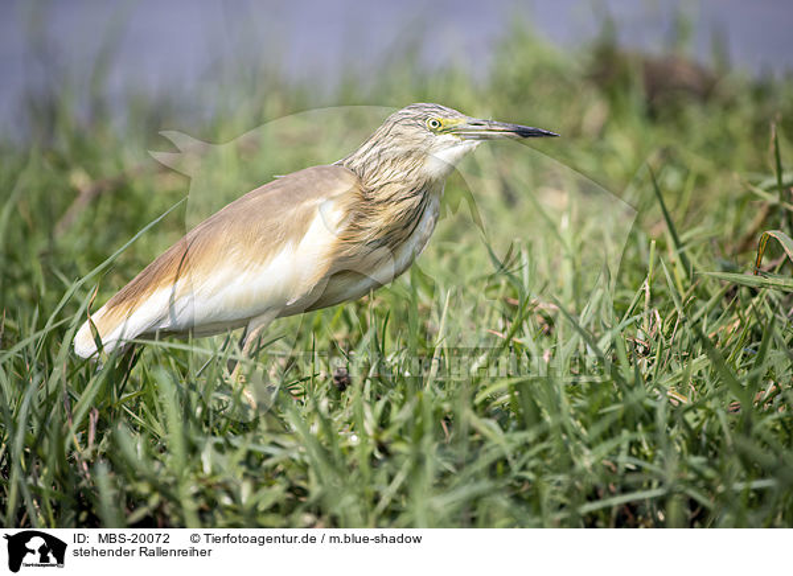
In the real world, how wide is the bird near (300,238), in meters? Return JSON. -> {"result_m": 0.096}
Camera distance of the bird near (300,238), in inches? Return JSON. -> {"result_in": 31.0}
